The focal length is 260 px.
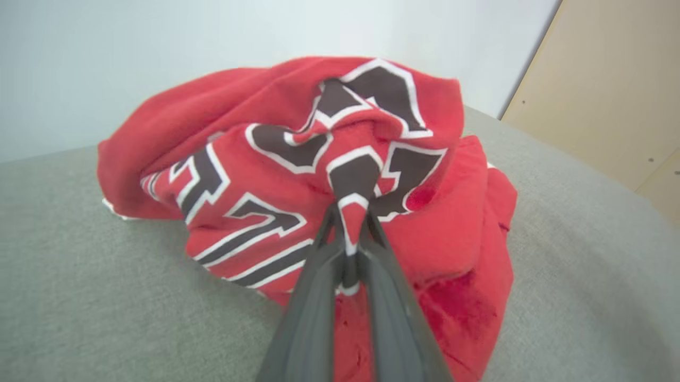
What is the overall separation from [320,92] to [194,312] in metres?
0.132

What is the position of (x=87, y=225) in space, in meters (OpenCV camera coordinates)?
(-0.172, 0.016, 0.167)

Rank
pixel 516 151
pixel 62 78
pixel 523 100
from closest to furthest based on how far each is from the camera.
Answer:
pixel 62 78
pixel 516 151
pixel 523 100

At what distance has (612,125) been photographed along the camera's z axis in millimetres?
838

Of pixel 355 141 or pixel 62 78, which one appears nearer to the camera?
pixel 355 141

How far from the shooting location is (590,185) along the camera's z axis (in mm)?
391

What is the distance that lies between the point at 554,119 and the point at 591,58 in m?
0.222

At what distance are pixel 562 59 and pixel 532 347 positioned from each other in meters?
1.164

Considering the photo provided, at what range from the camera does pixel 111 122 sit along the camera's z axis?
1.263ft

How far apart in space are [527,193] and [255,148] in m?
0.349

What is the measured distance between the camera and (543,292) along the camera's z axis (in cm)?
20.7

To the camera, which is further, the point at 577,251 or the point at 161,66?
the point at 161,66

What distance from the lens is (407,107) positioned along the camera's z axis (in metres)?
0.109

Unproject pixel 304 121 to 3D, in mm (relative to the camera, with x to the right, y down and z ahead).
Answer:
(-15, -34, 109)

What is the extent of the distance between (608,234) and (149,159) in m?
0.456

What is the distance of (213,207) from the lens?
4.41 inches

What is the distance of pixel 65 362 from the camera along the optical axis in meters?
0.109

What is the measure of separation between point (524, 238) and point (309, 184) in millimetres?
248

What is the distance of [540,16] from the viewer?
902 millimetres

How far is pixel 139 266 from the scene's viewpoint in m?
0.151

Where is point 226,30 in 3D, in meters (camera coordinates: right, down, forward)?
(-0.188, -0.283, 0.413)

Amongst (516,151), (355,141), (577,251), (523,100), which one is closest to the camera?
(355,141)

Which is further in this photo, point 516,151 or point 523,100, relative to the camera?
point 523,100
